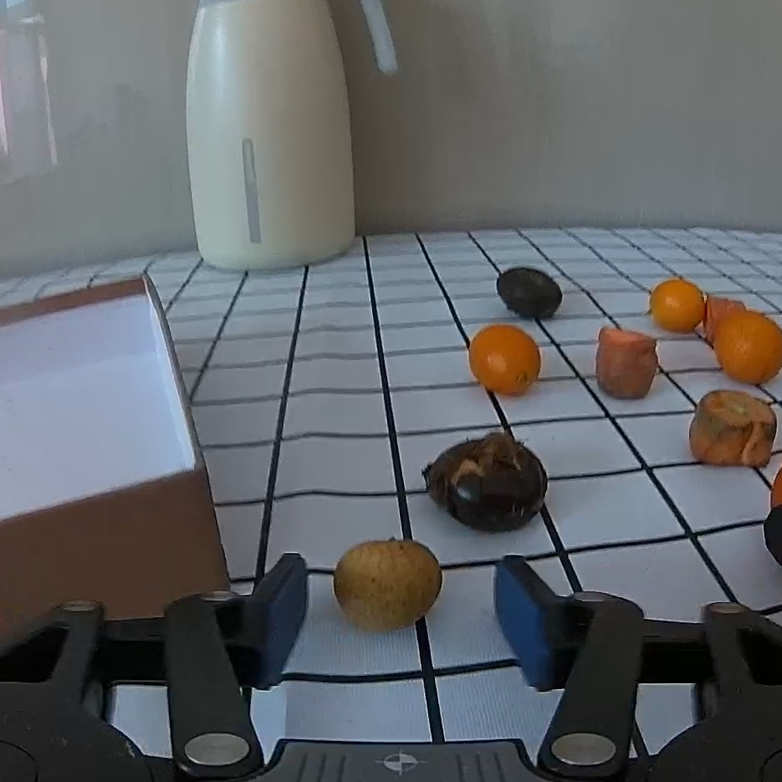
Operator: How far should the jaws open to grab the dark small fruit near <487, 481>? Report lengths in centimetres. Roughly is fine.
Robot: 3 centimetres
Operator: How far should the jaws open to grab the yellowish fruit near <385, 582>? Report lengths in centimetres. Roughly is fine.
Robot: 3 centimetres
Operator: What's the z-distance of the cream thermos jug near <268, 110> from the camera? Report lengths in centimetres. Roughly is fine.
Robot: 41 centimetres
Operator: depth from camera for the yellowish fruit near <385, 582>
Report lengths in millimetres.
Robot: 153 millimetres
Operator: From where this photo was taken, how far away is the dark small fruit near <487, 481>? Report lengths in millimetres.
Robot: 194 millimetres
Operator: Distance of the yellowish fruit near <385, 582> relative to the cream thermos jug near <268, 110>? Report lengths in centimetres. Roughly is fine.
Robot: 38 centimetres
